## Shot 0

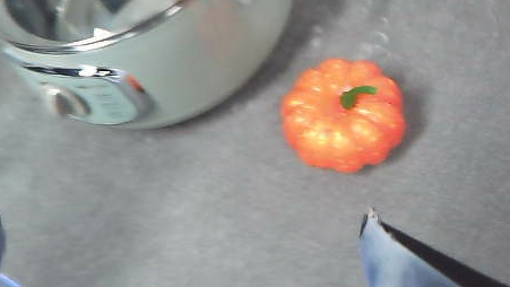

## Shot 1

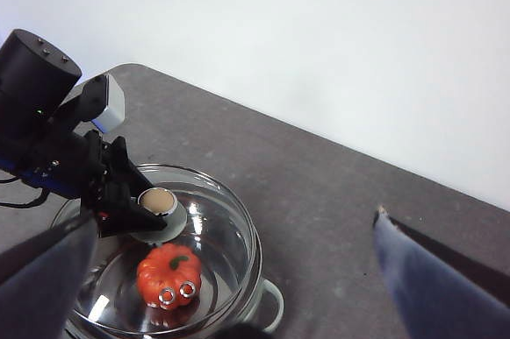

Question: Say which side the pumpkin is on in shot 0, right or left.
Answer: right

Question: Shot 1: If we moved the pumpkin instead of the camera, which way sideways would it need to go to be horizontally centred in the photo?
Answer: right

